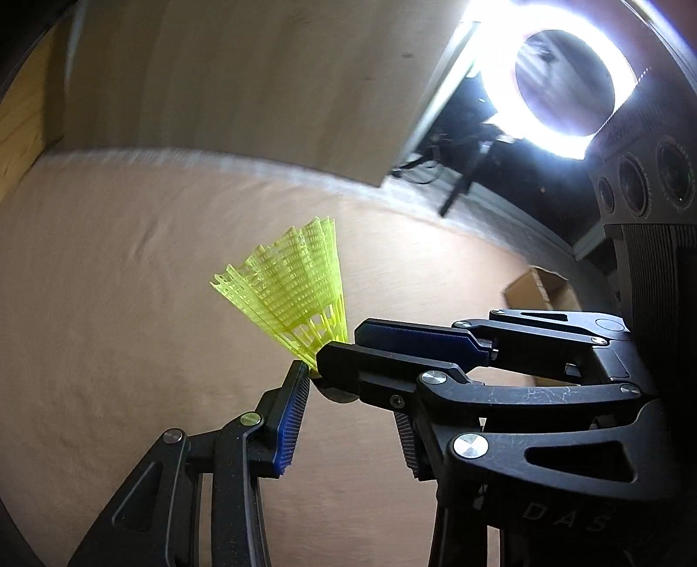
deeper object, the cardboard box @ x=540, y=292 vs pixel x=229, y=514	cardboard box @ x=540, y=292
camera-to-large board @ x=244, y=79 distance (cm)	23.1
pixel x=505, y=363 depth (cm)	9.6
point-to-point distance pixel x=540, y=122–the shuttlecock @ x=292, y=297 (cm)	46.7
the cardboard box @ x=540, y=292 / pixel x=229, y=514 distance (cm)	39.1
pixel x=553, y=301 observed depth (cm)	40.5
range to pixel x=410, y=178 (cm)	45.2
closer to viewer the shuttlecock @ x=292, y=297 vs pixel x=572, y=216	shuttlecock @ x=292, y=297
